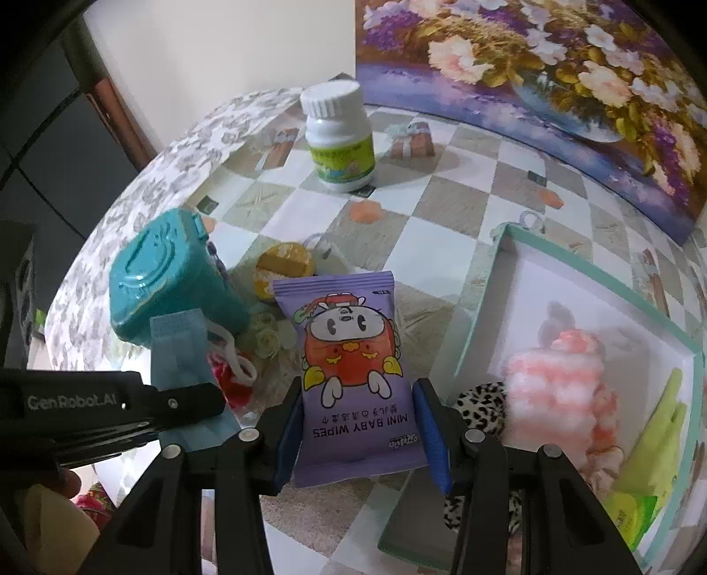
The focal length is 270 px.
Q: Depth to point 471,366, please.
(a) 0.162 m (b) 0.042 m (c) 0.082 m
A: a
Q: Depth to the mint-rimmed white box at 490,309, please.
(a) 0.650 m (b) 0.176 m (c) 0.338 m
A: b
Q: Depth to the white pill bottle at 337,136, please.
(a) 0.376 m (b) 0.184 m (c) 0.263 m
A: b
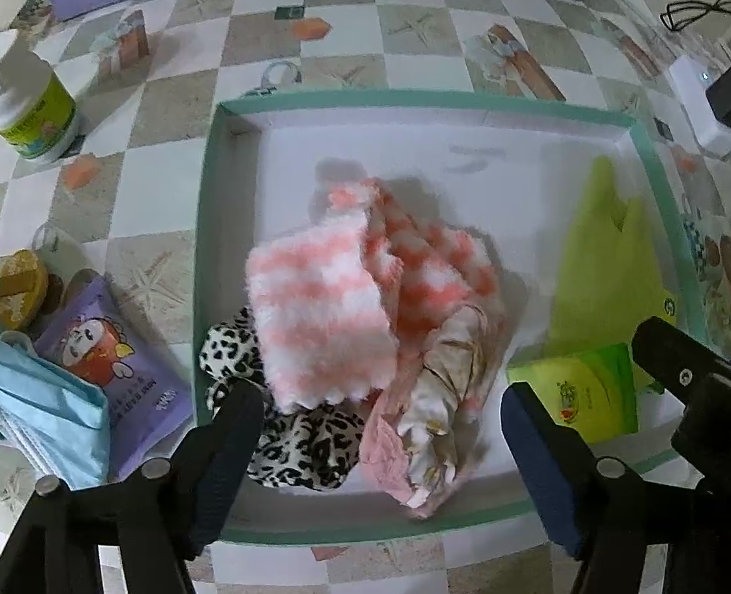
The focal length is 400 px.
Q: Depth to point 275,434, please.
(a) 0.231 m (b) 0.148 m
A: b
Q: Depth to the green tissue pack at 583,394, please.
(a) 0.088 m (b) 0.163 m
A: b
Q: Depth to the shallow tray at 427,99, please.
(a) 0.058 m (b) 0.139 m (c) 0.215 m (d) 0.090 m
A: c
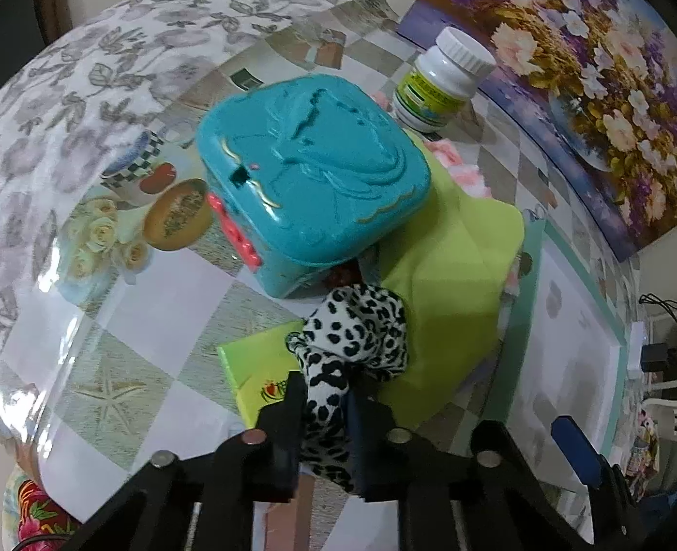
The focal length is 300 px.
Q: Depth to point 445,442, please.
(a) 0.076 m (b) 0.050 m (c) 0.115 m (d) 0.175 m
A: d
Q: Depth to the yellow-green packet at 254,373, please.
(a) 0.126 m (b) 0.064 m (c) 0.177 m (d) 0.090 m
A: a
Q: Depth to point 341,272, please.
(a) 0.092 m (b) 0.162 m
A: b
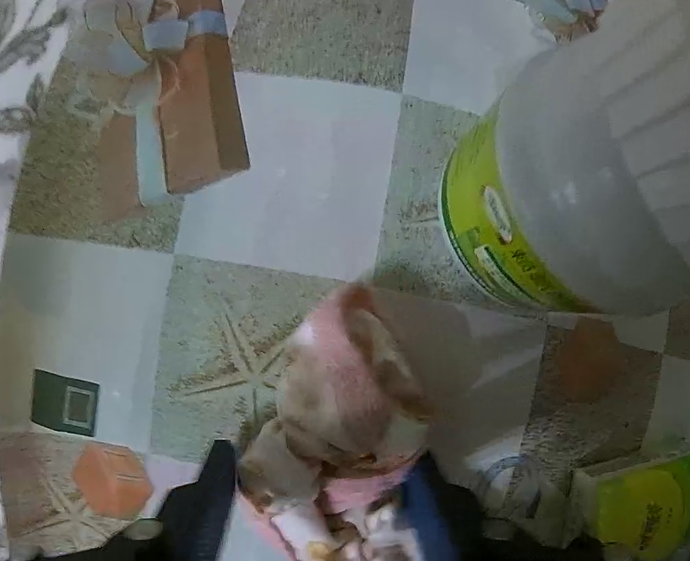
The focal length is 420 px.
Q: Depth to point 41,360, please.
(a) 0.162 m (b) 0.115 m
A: b
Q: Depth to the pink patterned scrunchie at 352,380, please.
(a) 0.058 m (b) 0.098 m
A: b
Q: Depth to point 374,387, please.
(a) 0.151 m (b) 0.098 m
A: b
